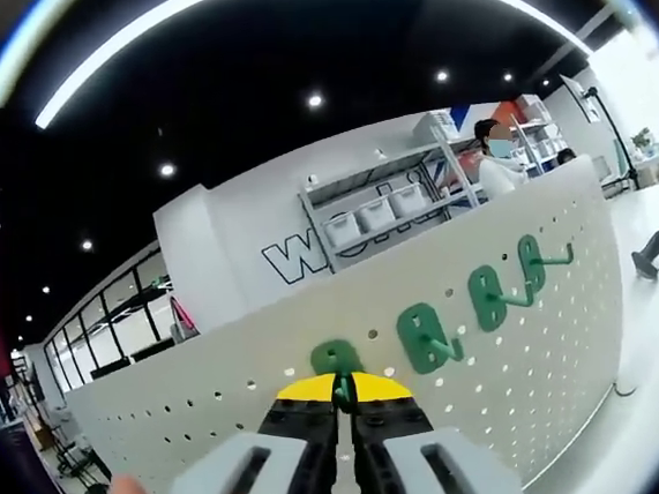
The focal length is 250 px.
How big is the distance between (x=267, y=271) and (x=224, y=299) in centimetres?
54.8

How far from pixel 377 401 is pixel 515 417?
167 mm

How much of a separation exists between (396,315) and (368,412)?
65 mm

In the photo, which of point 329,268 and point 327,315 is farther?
point 329,268

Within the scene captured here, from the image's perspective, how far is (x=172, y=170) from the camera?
207.2 centimetres

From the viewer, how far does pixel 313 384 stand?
0.094m

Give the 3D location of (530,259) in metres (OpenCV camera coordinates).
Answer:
(0.146, 0.007, 0.134)

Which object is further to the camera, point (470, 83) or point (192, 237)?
point (470, 83)

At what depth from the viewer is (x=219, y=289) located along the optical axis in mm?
2237

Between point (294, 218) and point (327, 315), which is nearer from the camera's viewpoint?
point (327, 315)

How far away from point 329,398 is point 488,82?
4.461 metres

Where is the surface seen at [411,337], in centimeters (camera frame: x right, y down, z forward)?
(4.6, 5.1, 12.6)

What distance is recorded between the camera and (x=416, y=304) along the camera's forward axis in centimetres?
12.8

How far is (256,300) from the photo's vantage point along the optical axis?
2486mm

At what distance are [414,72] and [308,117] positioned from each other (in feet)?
4.729

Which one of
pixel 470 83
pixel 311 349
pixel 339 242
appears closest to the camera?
pixel 311 349

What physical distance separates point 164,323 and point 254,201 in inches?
88.58

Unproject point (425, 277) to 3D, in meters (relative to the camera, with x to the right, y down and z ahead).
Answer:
(0.054, 0.017, 0.130)

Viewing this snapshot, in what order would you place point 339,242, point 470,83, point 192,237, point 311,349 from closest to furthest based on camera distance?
1. point 311,349
2. point 339,242
3. point 192,237
4. point 470,83

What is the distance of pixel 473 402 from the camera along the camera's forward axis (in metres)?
0.123

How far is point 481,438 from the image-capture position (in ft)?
0.390

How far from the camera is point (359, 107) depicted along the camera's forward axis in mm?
2670

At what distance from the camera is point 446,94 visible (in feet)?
9.080
